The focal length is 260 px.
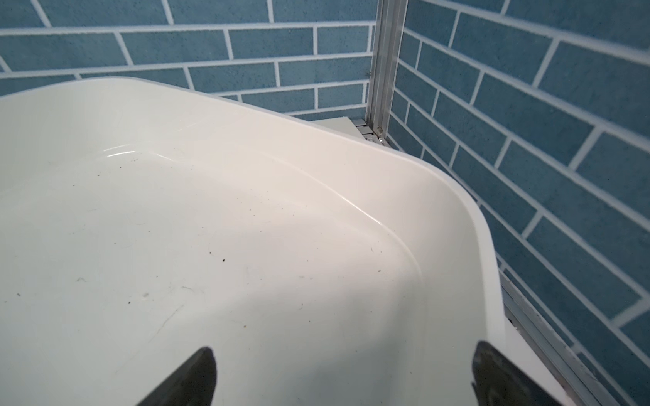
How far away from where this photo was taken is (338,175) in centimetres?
24.7

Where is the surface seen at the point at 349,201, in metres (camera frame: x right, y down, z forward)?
(0.025, -0.001, 0.254)

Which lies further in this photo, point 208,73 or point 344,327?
point 208,73

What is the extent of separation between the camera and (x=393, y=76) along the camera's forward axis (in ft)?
1.412

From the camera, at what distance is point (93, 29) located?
0.319 metres

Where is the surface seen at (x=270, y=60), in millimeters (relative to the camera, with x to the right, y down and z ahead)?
(-78, -191, 380)

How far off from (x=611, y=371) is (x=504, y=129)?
0.728ft

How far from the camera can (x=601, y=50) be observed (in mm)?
180

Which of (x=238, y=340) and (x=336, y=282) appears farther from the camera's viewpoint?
(x=336, y=282)

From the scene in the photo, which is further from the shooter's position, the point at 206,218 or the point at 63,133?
the point at 63,133

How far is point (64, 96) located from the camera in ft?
0.955

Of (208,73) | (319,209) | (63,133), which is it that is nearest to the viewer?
(319,209)

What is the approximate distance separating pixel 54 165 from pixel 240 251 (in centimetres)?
24.5

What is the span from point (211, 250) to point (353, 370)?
15.5 centimetres

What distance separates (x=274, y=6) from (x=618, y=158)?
38.3 centimetres

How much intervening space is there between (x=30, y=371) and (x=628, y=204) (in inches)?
16.67

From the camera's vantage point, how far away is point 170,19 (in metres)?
0.327

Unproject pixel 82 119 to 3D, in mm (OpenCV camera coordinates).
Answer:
(-271, -87, 305)

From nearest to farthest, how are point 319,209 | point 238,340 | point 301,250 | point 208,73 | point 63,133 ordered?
point 238,340, point 301,250, point 319,209, point 63,133, point 208,73

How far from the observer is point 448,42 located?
1.051 ft

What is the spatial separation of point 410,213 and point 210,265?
0.179 m

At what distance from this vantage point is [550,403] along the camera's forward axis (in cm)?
6.2

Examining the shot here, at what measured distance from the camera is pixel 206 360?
0.089m
